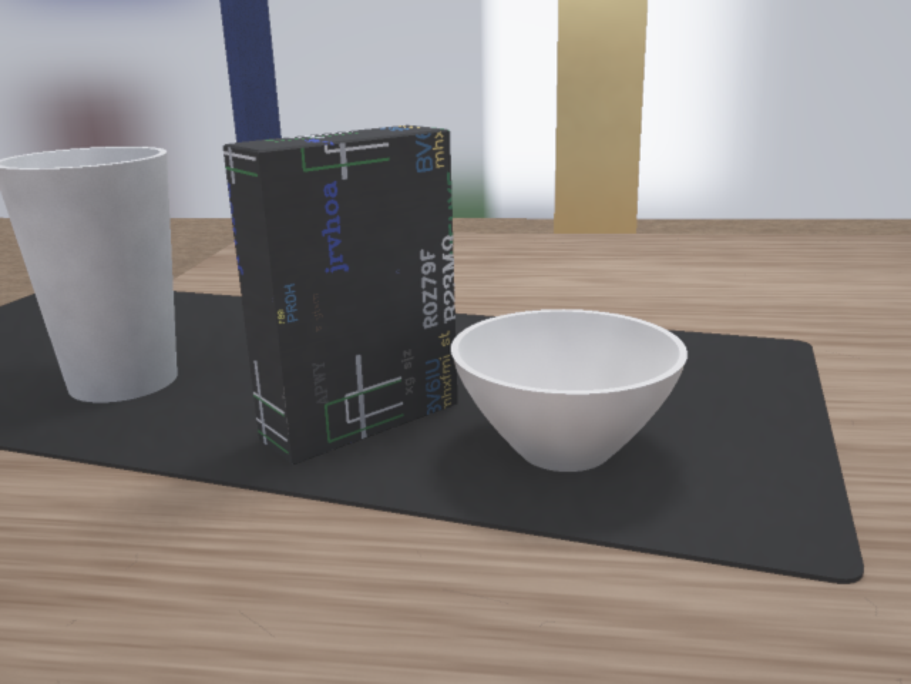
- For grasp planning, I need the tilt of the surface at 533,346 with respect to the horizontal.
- 63°.
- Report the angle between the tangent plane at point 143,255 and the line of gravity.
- 6°.
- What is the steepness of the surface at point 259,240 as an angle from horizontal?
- 90°.
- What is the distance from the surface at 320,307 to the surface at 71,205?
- 5 in.
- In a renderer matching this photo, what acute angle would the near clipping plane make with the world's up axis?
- 21°.
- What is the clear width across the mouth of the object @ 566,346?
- 3 in.
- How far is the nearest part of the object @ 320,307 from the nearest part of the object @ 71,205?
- 3 in.
